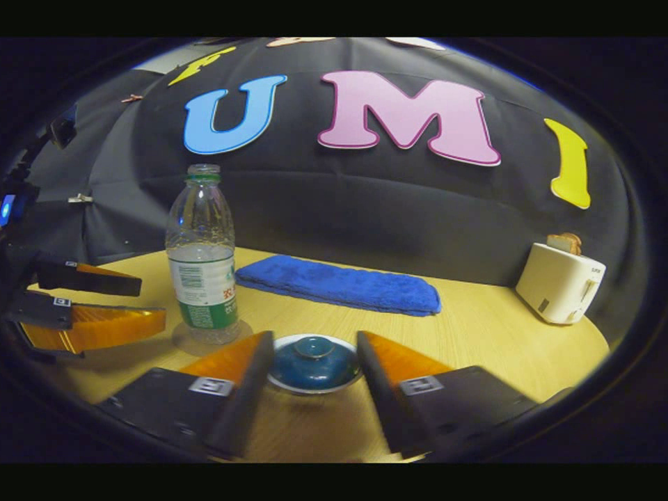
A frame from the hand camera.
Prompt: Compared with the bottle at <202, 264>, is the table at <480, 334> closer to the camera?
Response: Nope.

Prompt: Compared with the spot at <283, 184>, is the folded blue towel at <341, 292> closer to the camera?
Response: Yep.

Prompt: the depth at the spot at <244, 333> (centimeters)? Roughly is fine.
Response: The camera is 21 cm from the spot at <244, 333>.

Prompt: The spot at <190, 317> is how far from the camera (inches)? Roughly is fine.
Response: It's about 6 in away.

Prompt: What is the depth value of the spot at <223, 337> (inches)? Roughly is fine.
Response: Approximately 7 in.

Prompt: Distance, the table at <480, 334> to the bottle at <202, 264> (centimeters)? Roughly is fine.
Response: Somewhere around 38 cm.

